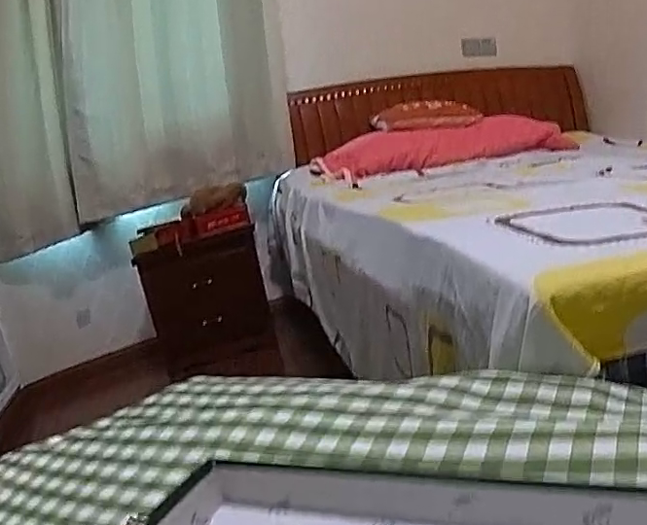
Query: what depth is the spot at (409, 76) at
Measure in meters.
Result: ~2.58 m
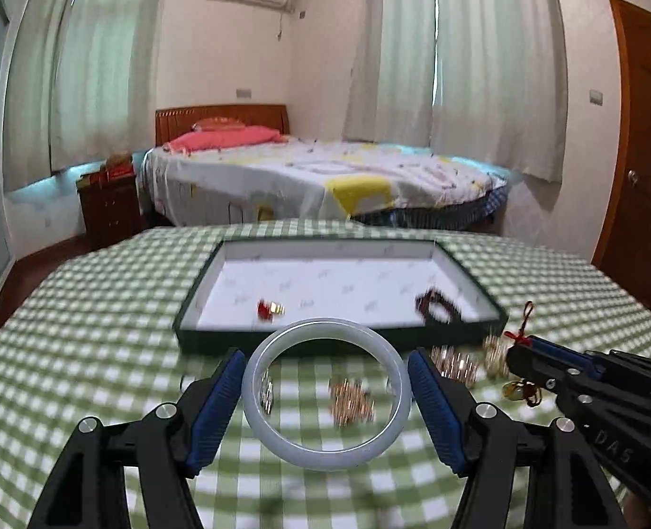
Query: what depth is the spot at (112, 387) at
Measure in meters.
Result: ~0.20 m
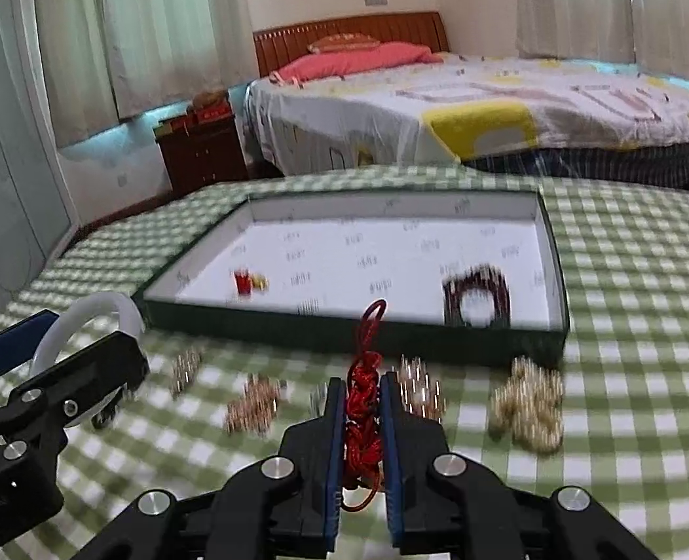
Query: what depth is the spot at (432, 19) at
Measure in meters.
Result: ~2.47 m
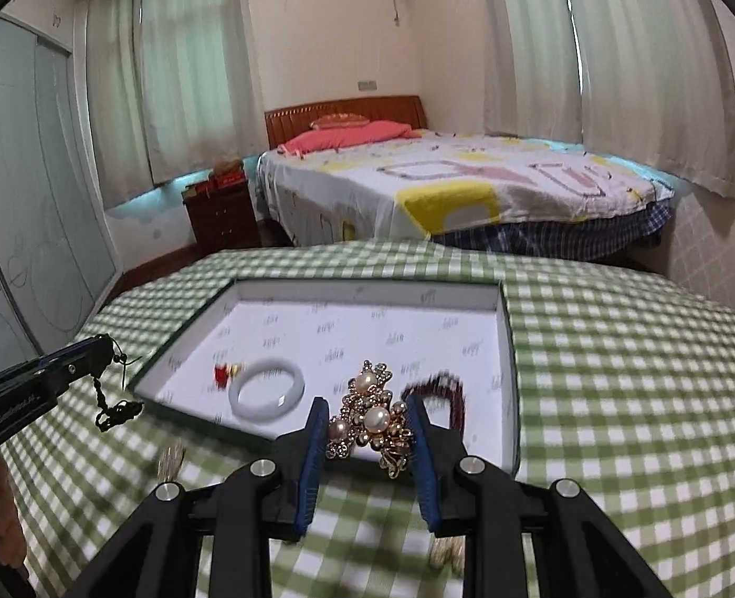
Query: what depth is the spot at (257, 502) at
Measure in meters.
Result: ~0.06 m
